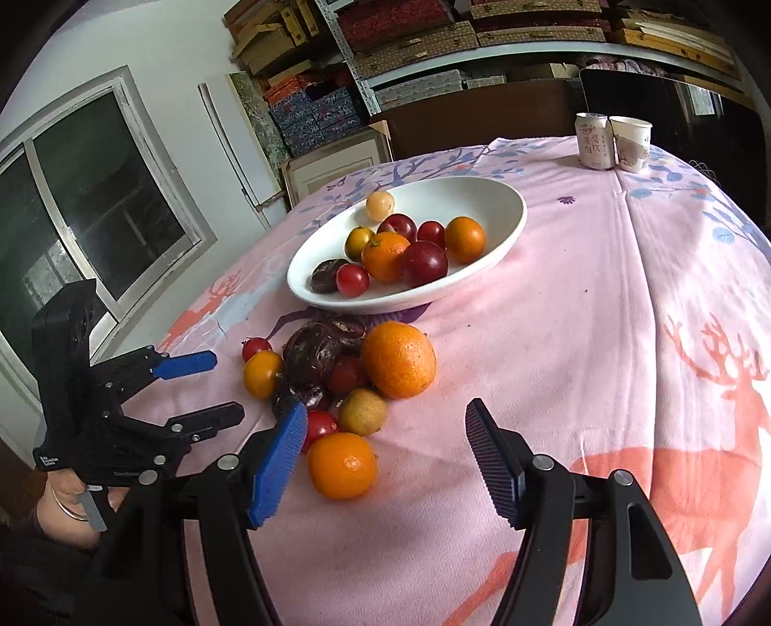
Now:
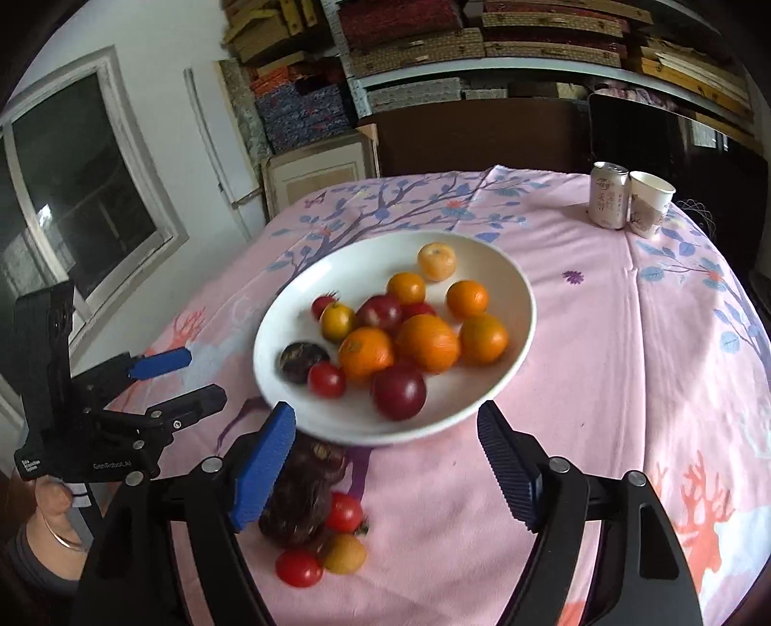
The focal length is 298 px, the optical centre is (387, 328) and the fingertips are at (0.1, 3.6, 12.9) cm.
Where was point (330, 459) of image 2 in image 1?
[352, 331]
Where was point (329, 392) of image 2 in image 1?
[355, 286]
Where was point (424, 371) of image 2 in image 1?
[440, 246]
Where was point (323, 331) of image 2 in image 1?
[348, 252]
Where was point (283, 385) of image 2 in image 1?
[314, 294]
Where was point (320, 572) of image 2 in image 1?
[336, 429]
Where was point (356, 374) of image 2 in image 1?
[379, 263]
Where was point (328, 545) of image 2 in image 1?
[346, 398]
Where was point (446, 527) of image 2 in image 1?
[467, 378]
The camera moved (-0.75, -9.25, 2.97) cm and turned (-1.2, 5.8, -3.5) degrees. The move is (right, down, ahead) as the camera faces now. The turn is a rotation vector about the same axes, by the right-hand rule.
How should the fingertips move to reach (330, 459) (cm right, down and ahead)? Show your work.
In image 1: (352, 331)
Lens distortion: too large to triangulate
Depth ≈ 18.3 cm
Right of the camera ≈ -3.9 cm
Down from the camera ≈ 8.7 cm
Offset = (right, down, depth) - fingertips = (-3.9, 8.7, 18.3) - (0.1, 3.6, 12.9) = (-4.0, 5.1, 5.4) cm
Between the fingers? no
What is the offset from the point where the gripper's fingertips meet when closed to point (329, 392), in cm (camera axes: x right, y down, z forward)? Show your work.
In image 1: (355, 286)
Lens distortion: small
Without the rotation = (355, 286) rotated by (1.2, -5.8, 3.5) degrees = (327, 276)
Parallax in y = 276 - 392 = -116 px
Pixels from centre = 276 - 328 = -52 px
Depth = (focal length · move down - pixels from centre · move ahead) / parallax = (298 · (-9.25) - (-52) · 2.97) / (-116) = (-2756.5 - (-154.44)) / (-116) = -2602.06 / (-116) = 22.4 cm
Right of the camera ≈ -4.5 cm
Down from the camera ≈ 5.0 cm
Offset = (right, down, depth) - fingertips = (-4.5, 5.0, 22.4) - (0.1, 3.6, 12.9) = (-4.6, 1.4, 9.5) cm
Between the fingers? no
